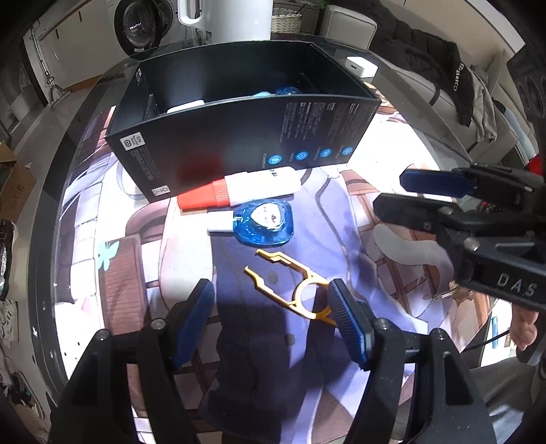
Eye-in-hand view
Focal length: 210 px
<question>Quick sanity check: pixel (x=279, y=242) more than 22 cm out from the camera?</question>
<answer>Nope</answer>
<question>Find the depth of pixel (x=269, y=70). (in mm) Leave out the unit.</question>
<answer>173</answer>
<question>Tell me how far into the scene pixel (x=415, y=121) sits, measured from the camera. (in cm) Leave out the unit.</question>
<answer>24.0</answer>
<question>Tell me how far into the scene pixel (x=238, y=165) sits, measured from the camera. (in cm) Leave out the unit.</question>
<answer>13.8</answer>
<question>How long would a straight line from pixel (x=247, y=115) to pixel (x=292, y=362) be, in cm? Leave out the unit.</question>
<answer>14.6</answer>
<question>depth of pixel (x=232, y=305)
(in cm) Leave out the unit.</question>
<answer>12.1</answer>
